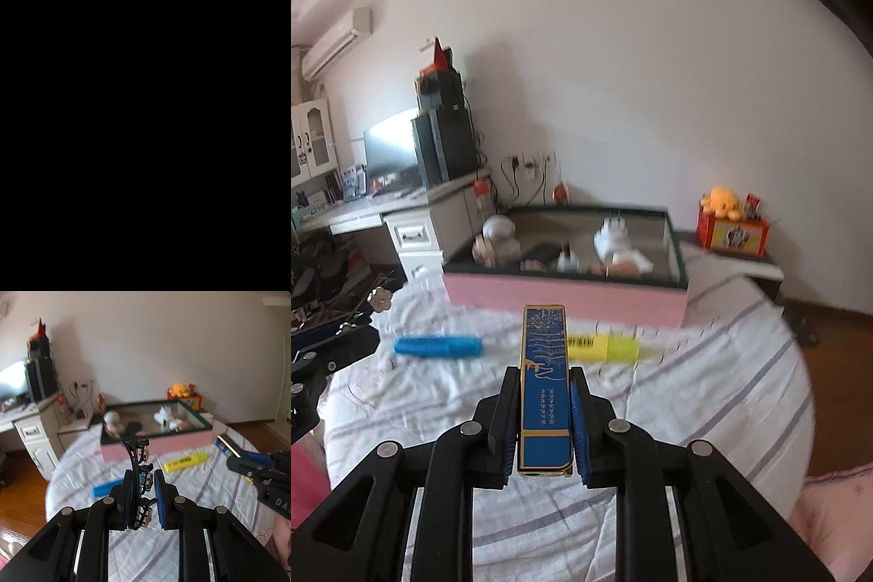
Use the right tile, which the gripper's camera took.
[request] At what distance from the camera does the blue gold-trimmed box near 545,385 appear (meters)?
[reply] Somewhere near 0.103 m.
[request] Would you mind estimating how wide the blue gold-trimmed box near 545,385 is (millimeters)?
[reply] Just about 18 mm.
